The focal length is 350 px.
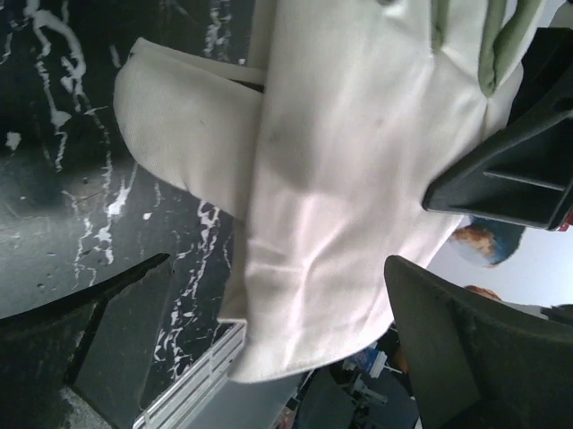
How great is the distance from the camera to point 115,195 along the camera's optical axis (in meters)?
0.196

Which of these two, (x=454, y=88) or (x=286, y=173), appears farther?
(x=454, y=88)

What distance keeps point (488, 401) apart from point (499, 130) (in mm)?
145

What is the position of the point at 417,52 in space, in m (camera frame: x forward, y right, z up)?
(0.138, 0.055, 0.066)

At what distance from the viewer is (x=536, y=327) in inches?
2.82

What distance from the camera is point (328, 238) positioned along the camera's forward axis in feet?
0.504

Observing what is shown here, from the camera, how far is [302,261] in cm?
14.8

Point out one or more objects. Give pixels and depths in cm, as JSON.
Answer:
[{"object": "glove", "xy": [358, 179], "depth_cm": 14.9}]

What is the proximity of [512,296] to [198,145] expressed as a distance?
84.4cm

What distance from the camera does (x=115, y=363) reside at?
99 mm

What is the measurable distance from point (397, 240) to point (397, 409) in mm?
3385

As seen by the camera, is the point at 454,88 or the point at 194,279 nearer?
the point at 454,88

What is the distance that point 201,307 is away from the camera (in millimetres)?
330

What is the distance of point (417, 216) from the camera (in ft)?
0.574

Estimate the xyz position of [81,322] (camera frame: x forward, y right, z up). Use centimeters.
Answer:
(8.2, -4.7, -2.5)

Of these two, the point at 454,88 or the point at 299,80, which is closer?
the point at 299,80

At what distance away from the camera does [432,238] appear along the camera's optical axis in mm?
186

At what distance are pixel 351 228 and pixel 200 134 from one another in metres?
0.077
